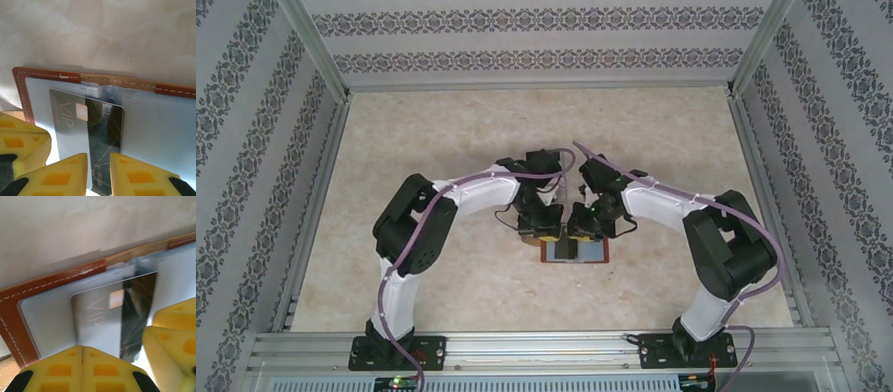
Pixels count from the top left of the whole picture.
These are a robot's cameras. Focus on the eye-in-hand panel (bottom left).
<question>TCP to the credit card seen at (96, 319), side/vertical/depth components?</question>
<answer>right by 0.3 inches; up by 0.7 inches; forward by 0.4 inches</answer>
